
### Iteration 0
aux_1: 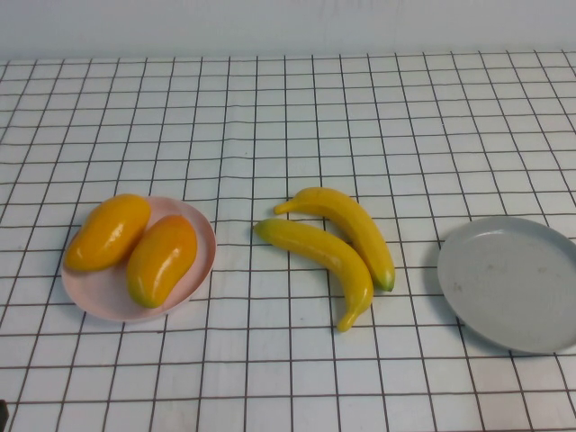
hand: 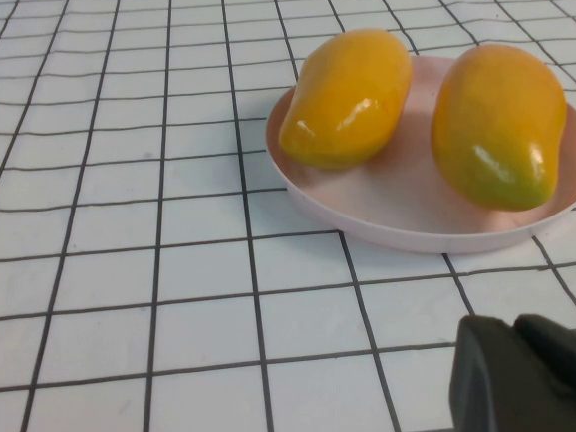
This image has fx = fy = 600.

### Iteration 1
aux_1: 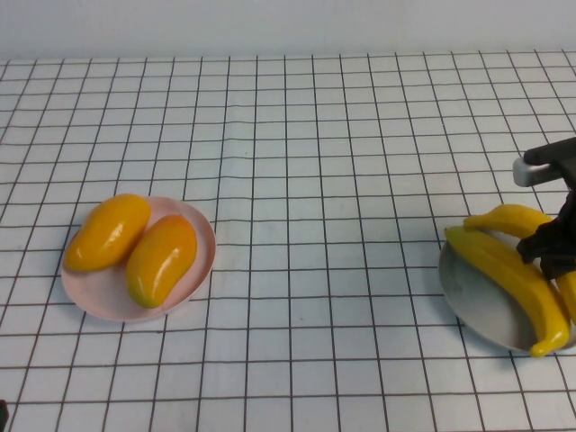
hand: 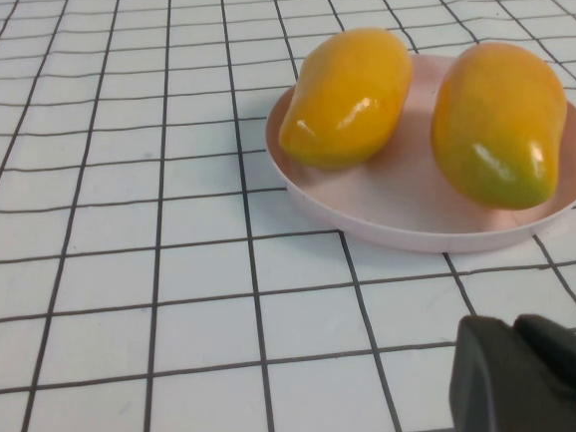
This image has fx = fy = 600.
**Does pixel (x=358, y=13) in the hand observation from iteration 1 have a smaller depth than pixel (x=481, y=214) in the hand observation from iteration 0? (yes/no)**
No.

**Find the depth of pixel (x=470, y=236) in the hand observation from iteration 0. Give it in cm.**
Approx. 28.6 cm.

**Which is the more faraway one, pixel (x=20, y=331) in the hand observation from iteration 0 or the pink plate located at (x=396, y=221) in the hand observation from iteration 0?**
The pink plate located at (x=396, y=221) in the hand observation from iteration 0.

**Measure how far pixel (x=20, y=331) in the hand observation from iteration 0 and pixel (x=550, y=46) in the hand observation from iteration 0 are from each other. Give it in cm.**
Approx. 41.5 cm.

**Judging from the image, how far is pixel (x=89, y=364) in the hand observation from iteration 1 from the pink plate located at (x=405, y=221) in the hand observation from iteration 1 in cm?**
Approx. 17.2 cm.

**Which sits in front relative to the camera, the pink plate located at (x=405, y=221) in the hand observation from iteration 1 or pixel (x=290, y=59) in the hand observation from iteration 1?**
The pink plate located at (x=405, y=221) in the hand observation from iteration 1.

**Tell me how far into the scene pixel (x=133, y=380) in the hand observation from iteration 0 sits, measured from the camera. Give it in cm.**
Approx. 25.2 cm.

